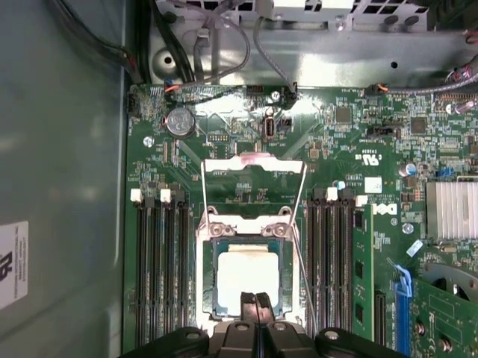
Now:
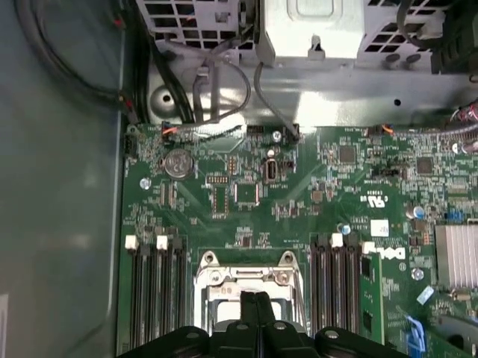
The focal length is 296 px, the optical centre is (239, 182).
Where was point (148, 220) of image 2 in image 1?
[151, 176]
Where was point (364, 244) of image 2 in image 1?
[357, 197]
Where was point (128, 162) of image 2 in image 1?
[132, 122]
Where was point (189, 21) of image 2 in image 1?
out of view
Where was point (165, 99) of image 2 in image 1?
[166, 61]
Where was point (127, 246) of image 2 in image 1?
[132, 199]
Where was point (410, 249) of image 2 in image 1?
[402, 205]
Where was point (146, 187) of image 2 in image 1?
[149, 145]
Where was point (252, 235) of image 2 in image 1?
[251, 191]
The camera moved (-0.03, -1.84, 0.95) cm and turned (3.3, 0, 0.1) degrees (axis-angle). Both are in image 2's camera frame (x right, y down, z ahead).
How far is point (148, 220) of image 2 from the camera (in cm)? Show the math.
Match in image 1: (151, 176)
Lens distortion: small
Without the rotation = (151, 176) rotated by (-3.3, 0, -0.1) degrees = (151, 193)
Shift in y = 193 − 220 = -27 px
Pixels from centre = 193 − 182 = 11 px
Depth = (focal length × move down − pixels from centre × move ahead) / shift = (296 × (-1.84) − 11 × 0.95) / (-27) = (-544.64 − 10.45) / (-27) = -555.09 / (-27) = 20.6 cm
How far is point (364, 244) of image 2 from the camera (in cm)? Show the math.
Match in image 1: (357, 197)
Lens distortion: small
Without the rotation = (357, 197) rotated by (-3.3, 0, -0.1) degrees = (358, 214)
Shift in y = 214 − 244 = -30 px
Pixels from centre = 214 − 182 = 32 px
Depth = (focal length × move down − pixels from centre × move ahead) / shift = (296 × (-1.84) − 32 × 0.95) / (-30) = (-544.64 − 30.4) / (-30) = -575.04 / (-30) = 19.2 cm
